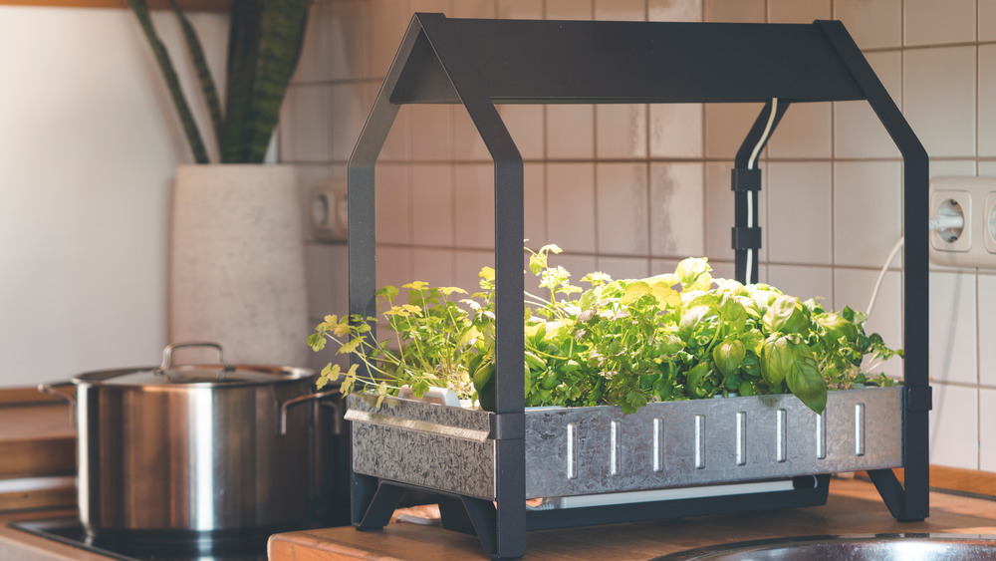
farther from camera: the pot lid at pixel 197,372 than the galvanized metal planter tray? yes
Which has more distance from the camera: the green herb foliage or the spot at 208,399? spot at 208,399
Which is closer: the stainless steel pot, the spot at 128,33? stainless steel pot
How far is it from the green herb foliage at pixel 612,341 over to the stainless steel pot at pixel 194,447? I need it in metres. 0.70
